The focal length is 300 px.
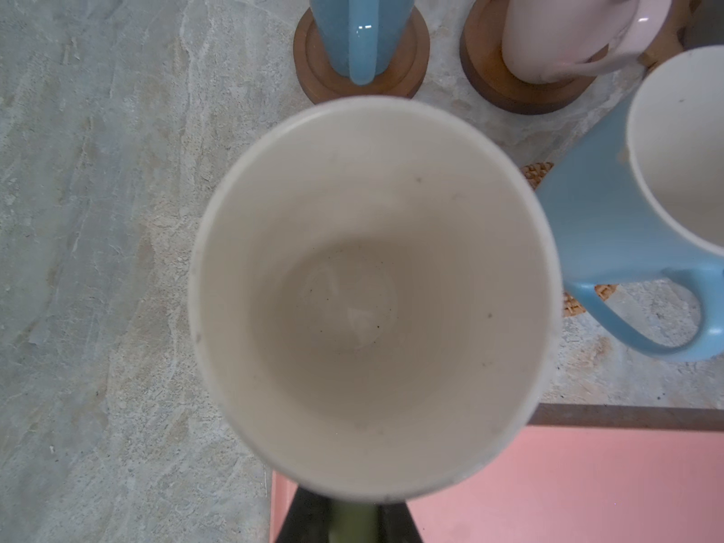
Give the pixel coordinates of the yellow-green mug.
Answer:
(371, 302)

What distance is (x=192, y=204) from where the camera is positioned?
0.781ft

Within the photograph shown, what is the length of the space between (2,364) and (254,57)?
0.303 metres

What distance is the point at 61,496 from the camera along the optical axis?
0.194 m

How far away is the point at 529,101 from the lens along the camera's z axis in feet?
0.820

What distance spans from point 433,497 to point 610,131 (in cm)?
21.2

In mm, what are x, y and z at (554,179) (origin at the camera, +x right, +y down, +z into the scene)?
(106, -47, 181)

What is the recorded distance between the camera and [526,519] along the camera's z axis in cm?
20.0

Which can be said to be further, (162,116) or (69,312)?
(162,116)

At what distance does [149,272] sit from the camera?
227 millimetres

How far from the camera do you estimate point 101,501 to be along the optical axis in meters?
0.194

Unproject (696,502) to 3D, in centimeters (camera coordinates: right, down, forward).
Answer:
(21.5, 13.9, 20.6)

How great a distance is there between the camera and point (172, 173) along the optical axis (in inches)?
9.56

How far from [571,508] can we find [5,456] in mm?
399

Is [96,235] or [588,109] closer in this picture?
[96,235]

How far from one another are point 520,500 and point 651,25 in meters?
0.255

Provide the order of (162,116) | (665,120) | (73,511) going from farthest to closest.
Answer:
(162,116) → (73,511) → (665,120)

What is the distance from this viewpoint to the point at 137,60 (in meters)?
0.263
